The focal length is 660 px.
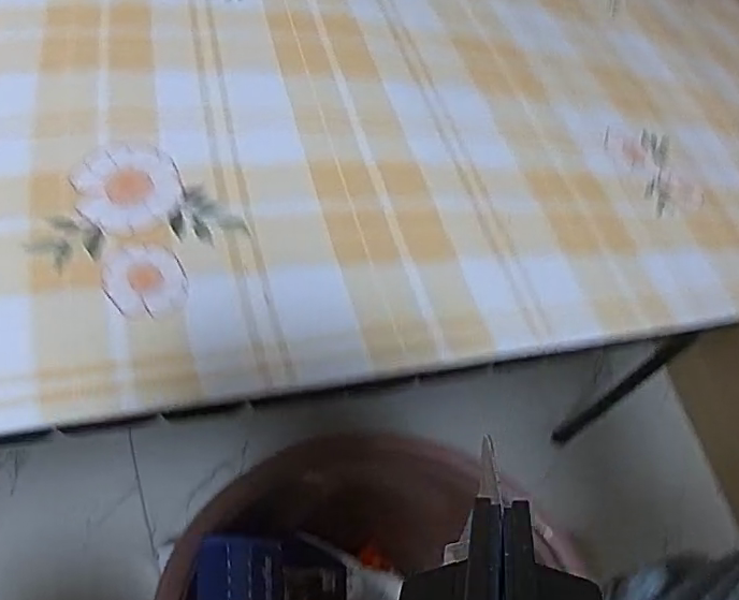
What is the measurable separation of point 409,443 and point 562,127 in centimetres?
19.7

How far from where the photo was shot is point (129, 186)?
0.712 ft

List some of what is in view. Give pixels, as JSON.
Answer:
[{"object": "thin clear scrap", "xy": [488, 482]}]

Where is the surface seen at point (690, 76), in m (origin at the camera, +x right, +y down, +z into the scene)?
(0.244, -0.182, 0.457)

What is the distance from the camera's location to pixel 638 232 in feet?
1.00

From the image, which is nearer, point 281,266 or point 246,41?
point 281,266

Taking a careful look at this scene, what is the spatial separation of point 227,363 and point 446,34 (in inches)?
9.29

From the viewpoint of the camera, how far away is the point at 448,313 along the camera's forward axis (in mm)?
235

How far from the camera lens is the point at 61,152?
0.21 m

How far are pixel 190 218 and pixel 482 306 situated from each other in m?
0.11

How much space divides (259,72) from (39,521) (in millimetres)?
517

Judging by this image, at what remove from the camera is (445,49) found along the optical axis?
33.3cm

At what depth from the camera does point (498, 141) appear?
0.30 m

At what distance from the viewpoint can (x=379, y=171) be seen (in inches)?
10.35

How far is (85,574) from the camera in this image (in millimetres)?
562

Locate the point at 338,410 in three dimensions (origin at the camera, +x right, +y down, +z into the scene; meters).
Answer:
(-0.037, 0.127, 0.758)

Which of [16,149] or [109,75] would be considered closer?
[16,149]

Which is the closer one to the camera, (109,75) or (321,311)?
(321,311)
